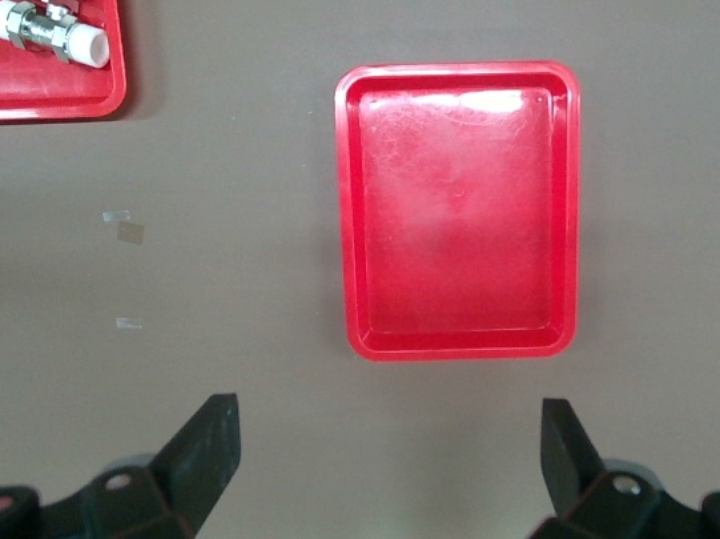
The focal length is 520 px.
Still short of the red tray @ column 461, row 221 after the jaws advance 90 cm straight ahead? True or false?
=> false
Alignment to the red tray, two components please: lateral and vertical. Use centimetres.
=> 5 to the right and 1 up
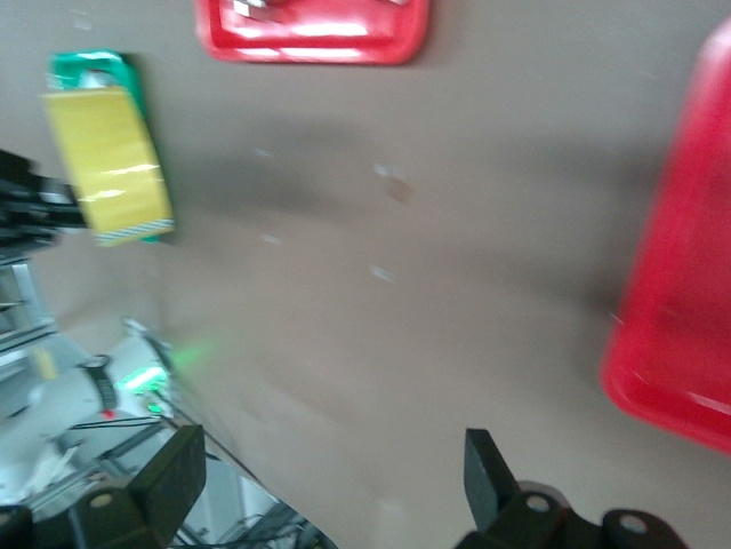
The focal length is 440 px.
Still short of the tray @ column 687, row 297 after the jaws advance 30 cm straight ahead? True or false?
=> false
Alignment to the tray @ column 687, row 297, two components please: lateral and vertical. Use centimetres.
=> 29 to the right and 2 up
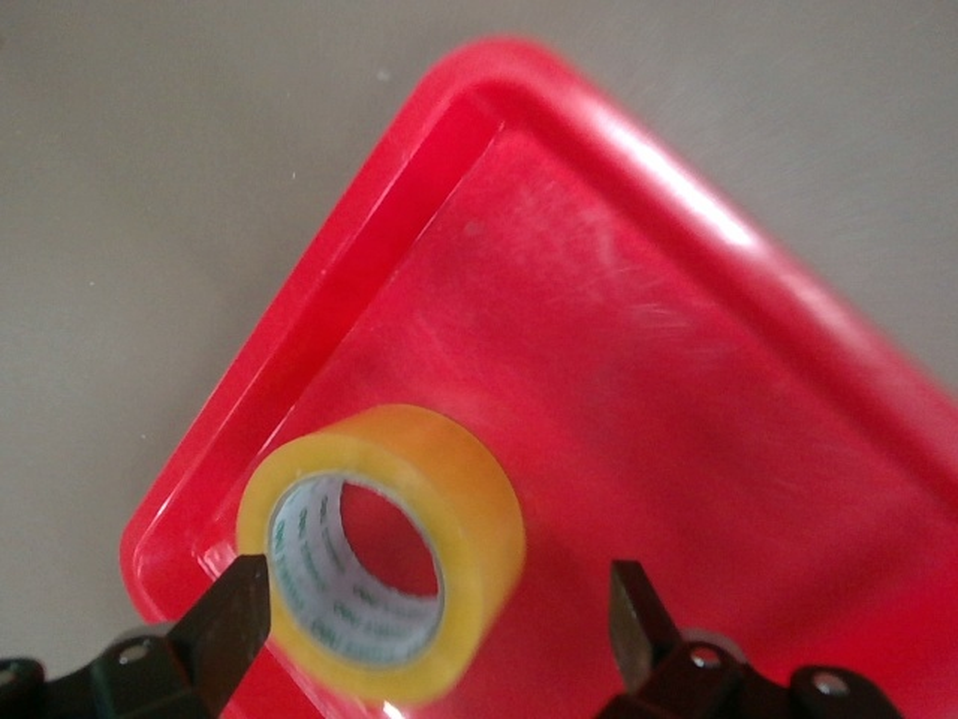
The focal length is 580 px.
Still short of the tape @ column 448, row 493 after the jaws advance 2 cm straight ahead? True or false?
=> true
